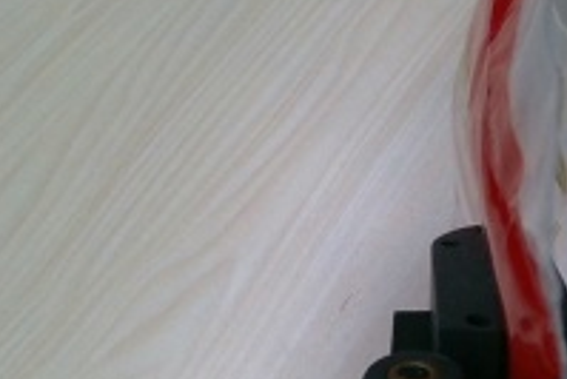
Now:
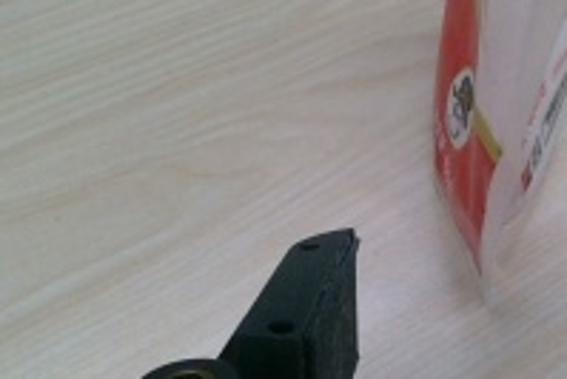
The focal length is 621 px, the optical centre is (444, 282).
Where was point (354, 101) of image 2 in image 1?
[144, 351]
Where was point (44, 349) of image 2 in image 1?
out of view
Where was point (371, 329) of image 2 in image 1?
out of view
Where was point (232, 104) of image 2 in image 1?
out of view
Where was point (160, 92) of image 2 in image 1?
out of view
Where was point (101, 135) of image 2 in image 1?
out of view
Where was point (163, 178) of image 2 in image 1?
out of view
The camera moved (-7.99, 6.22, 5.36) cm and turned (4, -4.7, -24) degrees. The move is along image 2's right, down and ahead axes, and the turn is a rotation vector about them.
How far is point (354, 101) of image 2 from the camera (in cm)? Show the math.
Match in image 1: (144, 351)
Lens distortion: small
With the camera's turn undone = (144, 351) rotated by (-4, 4.7, 24) degrees = (192, 277)
Shift in y = 277 - 101 = 176 px
Pixels from centre = 277 - 282 = -5 px
Depth = (focal length * move down - pixels from centre * move ahead) / shift = (621 * 6.22 - (-5) * 5.36) / 176 = (3862.62 - (-26.8)) / 176 = 3889.42 / 176 = 22.1 cm
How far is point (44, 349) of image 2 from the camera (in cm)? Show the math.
Match in image 1: out of view, so can't triangulate
Depth: about 17.0 cm
